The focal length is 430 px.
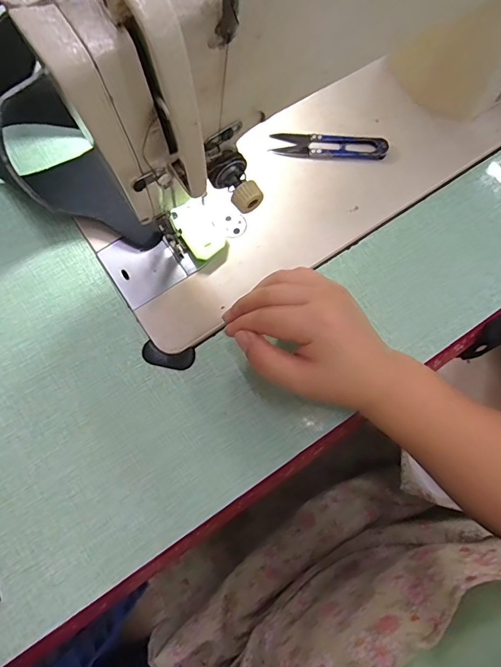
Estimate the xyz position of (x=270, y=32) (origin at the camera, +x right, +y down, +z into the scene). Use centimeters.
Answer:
(0.9, -13.4, 19.2)

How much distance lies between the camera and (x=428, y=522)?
45.7 cm

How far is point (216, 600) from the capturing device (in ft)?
1.500

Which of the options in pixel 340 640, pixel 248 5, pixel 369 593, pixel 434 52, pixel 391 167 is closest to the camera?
pixel 248 5

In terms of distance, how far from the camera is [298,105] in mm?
398

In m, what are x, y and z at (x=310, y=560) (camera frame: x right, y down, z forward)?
(0.065, 0.246, 0.466)

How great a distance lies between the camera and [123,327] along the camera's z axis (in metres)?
0.361

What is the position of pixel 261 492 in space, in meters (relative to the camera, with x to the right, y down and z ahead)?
(0.009, 0.129, 0.349)

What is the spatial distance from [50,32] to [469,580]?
33.3cm

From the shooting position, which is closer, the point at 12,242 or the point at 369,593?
the point at 369,593

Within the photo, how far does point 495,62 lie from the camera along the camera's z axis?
34.6 centimetres

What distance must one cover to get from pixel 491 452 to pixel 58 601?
333 mm

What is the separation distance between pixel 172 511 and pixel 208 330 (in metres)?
0.144

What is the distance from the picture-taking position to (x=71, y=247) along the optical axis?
14.85 inches

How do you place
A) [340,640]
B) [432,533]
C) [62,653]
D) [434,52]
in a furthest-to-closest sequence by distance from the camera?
1. [62,653]
2. [432,533]
3. [434,52]
4. [340,640]

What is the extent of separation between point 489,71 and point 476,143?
62 millimetres

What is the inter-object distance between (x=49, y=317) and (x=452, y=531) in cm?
44.5

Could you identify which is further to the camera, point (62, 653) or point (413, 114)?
point (62, 653)

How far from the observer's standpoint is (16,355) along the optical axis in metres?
0.355

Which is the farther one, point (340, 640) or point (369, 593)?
point (369, 593)

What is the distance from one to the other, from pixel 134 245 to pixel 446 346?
0.906ft

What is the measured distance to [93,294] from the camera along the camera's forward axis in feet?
1.205

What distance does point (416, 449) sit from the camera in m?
0.329
